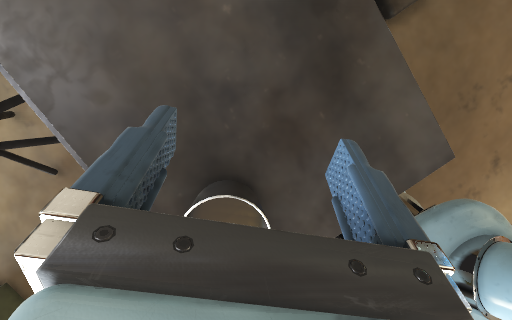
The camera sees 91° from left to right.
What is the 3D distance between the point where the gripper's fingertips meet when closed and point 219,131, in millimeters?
147

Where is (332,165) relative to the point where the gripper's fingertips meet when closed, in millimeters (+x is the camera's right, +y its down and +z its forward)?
(46, 13, 1)

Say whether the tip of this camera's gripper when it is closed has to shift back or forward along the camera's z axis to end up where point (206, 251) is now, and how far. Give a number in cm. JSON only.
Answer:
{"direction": "back", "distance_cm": 9.4}

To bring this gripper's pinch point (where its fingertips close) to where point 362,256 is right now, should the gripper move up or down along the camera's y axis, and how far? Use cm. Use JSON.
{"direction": "down", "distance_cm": 3.5}

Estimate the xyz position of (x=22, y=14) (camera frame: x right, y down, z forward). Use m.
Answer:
(-0.236, -0.147, 0.257)

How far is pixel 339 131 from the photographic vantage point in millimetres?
302

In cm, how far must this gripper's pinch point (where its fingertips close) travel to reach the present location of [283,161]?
15.4

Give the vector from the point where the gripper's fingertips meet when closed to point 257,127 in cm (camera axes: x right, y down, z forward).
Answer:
(0.1, -2.8, 14.1)

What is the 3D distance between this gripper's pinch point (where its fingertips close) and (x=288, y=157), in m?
0.155

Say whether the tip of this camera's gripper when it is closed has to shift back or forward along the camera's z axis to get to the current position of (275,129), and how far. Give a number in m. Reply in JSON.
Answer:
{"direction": "forward", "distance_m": 0.143}

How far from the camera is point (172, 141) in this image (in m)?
0.142

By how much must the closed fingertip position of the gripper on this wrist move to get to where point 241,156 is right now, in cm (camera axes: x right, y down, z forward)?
(-1.8, 0.6, 14.5)

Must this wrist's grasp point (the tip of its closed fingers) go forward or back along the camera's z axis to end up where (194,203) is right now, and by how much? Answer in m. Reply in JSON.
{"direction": "forward", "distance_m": 0.088}

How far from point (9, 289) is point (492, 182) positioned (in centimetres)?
185.1

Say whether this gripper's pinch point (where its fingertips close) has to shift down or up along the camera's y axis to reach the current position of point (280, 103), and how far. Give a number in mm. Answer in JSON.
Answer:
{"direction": "up", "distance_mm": 55}

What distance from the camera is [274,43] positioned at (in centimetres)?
28.0

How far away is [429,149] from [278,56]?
0.218m

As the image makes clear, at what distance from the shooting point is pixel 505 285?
42.9 cm

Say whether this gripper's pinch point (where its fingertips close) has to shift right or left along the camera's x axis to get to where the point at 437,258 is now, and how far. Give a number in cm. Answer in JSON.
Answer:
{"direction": "right", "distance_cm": 5.9}

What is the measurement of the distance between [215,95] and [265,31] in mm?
88
